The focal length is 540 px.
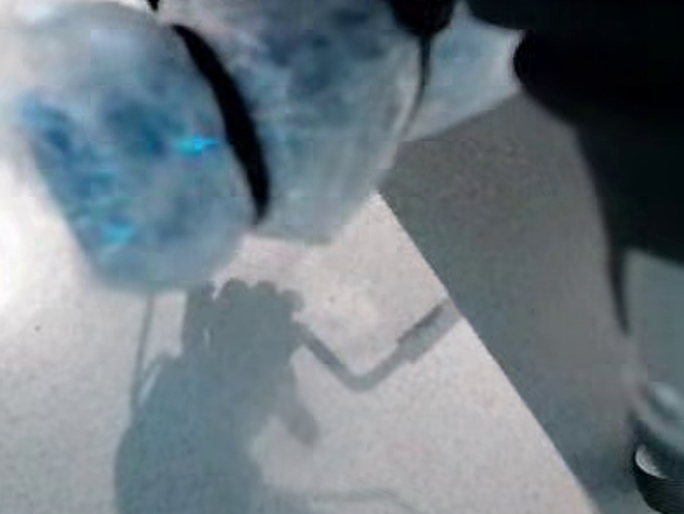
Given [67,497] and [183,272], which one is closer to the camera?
[183,272]

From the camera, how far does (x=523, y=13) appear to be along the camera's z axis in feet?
0.300

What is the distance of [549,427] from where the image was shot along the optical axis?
1.640ft

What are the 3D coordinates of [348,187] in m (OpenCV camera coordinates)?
(0.002, -0.017, 0.127)

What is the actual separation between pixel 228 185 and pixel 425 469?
0.392 meters

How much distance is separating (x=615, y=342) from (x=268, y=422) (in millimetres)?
360

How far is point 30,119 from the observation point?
10.4 cm

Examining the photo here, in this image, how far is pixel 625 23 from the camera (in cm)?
8.7

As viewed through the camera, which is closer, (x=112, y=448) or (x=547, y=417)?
(x=112, y=448)

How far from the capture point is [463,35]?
0.322ft

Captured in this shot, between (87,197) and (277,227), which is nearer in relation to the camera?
(87,197)

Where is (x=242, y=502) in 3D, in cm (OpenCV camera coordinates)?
(-7.2, 17.6, 38.9)

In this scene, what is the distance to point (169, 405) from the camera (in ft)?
1.265

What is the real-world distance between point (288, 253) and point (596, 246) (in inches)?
13.18

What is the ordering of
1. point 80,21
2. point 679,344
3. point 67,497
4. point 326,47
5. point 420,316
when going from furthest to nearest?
point 420,316 → point 67,497 → point 679,344 → point 80,21 → point 326,47

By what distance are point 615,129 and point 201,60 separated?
7.8 cm

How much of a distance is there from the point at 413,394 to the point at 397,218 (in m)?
0.154

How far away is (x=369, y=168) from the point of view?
0.413ft

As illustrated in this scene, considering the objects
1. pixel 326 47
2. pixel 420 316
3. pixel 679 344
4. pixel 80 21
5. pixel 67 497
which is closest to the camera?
pixel 326 47

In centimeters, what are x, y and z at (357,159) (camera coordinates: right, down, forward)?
(0.3, -2.2, 12.2)

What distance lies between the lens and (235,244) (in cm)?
12.5

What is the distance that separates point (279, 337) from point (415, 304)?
0.415 feet

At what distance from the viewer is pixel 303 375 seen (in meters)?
0.426
